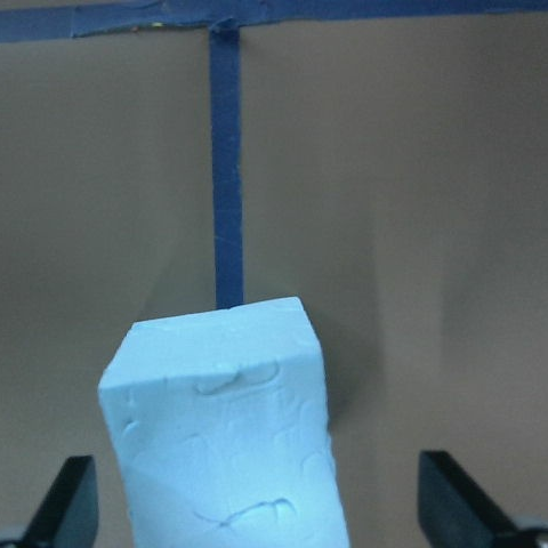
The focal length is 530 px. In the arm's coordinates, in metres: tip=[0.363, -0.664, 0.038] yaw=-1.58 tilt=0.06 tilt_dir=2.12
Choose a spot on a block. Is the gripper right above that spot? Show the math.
Block: at (214, 396)
Spot straight below the gripper: (253, 465)
Gap right in the picture ≈ -0.010 m
Gap up in the picture ≈ 0.029 m
Picture right, in the arm's axes = (cos(yaw), sin(yaw)) = (cos(-1.58), sin(-1.58)) = (-0.009, -1.000)
Picture up, in the arm's axes = (-sin(yaw), cos(yaw)) = (1.000, -0.009)
Move = gap right × picture right + gap up × picture up = -0.010 × (-0.009, -1.000) + 0.029 × (1.000, -0.009) = (0.029, 0.010) m
New position = tip + move = (0.363, -0.664) + (0.029, 0.010) = (0.392, -0.654) m
Distance to move = √(0.029² + 0.010²) = 0.031 m
Lined up (within 0.02 m)? 0.031 ≥ 0.02, so no
